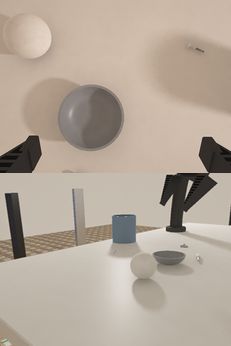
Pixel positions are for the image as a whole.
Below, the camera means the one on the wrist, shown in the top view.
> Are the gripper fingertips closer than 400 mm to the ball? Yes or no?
Yes
